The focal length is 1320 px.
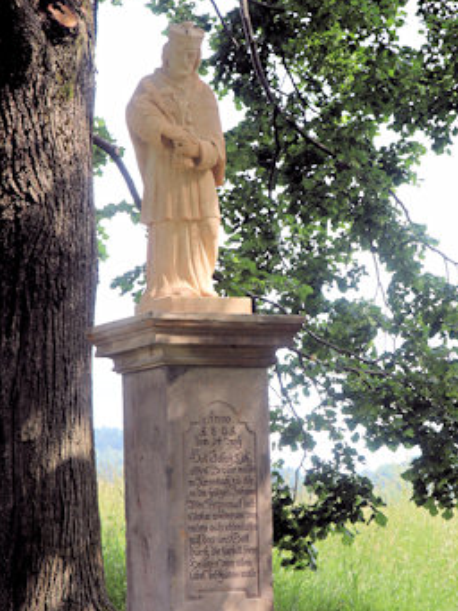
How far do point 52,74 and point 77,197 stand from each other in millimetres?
1033

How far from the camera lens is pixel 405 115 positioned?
13438mm

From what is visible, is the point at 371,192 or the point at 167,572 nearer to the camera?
the point at 167,572

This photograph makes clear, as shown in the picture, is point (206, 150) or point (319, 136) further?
point (319, 136)

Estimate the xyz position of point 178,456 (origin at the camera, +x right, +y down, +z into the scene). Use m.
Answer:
(-0.28, 0.82, 7.15)

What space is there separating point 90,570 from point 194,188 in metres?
4.00

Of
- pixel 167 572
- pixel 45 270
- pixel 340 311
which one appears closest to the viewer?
pixel 167 572

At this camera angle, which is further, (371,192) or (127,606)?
(371,192)

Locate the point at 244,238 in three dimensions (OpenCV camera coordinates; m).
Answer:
(0.16, -0.69, 13.52)

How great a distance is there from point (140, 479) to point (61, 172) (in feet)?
13.7

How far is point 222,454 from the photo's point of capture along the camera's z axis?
23.8 feet

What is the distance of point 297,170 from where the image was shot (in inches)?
536

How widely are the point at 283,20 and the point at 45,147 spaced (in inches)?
158

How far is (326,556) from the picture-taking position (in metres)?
15.7

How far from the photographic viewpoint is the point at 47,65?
35.9 feet

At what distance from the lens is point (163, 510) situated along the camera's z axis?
7.11 m

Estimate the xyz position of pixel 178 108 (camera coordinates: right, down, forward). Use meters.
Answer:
(-0.30, -1.16, 7.77)

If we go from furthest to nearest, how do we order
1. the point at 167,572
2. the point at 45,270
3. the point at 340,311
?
the point at 340,311
the point at 45,270
the point at 167,572

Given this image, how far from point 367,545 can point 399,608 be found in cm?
340

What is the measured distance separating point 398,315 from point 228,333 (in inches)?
249

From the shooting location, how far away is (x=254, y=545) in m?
7.30

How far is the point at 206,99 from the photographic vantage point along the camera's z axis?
790 cm

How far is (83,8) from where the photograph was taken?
1125 cm
